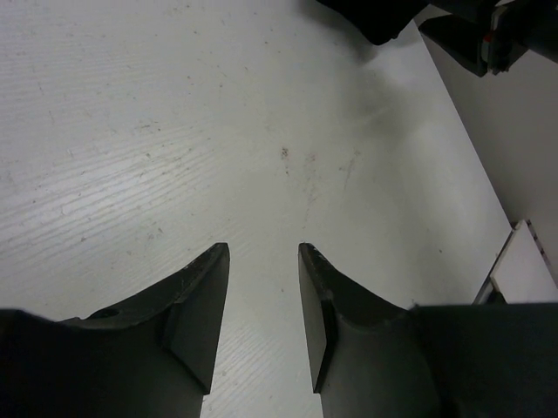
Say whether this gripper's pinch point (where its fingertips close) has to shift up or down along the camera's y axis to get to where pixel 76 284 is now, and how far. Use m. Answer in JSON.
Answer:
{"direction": "down", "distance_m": 0.022}

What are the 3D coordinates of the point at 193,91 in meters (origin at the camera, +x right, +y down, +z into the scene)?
(-0.059, -0.092, 0.255)

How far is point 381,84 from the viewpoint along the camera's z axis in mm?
415

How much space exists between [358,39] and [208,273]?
0.40 m

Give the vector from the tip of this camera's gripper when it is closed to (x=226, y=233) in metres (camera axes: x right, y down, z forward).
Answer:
(-0.028, -0.002, 0.094)

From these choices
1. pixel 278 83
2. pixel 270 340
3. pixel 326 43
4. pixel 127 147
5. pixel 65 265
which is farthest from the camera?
pixel 326 43

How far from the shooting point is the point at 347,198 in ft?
1.08

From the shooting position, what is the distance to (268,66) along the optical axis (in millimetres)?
306

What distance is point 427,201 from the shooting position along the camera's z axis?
0.41 metres

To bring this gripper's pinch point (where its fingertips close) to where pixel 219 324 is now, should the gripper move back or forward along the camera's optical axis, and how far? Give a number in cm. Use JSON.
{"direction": "back", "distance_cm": 1.9}

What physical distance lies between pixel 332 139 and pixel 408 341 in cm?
31.4

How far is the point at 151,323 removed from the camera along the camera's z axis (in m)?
0.06

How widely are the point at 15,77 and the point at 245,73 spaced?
0.16 m

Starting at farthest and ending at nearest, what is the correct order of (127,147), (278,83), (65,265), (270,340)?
(278,83)
(270,340)
(127,147)
(65,265)

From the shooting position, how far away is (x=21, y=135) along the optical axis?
0.602ft

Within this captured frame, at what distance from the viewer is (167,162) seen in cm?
23.0

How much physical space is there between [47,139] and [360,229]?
0.854 ft

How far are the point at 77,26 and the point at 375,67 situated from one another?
32.8 cm

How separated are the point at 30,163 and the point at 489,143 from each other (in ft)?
2.08

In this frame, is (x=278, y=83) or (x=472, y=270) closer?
(x=278, y=83)

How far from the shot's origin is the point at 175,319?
0.242 ft

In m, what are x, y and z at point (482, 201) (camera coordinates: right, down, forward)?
(0.317, -0.018, 0.508)

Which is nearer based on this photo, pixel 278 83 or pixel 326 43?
pixel 278 83

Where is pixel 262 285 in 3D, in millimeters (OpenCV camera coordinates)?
(-7, 53, 251)

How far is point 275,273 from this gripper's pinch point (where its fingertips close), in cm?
11.4

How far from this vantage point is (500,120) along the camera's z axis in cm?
54.2

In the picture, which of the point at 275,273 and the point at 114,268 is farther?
the point at 275,273
